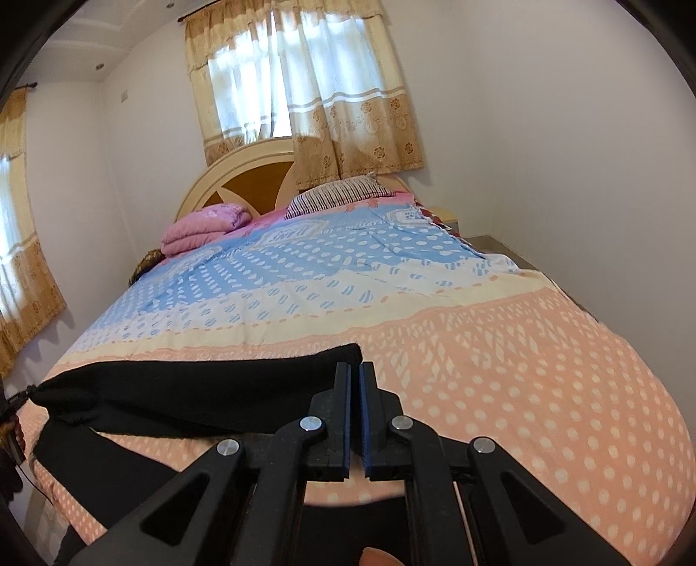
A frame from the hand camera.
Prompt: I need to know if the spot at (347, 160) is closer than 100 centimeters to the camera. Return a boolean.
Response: false

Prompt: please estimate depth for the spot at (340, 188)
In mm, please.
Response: about 1463 millimeters

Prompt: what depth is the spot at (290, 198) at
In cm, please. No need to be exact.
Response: about 174 centimeters

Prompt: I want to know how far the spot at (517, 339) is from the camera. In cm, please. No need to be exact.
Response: about 26 centimeters

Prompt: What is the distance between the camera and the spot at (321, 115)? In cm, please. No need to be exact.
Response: about 143 centimeters

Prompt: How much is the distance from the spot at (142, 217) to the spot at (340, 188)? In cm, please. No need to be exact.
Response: about 182 centimeters

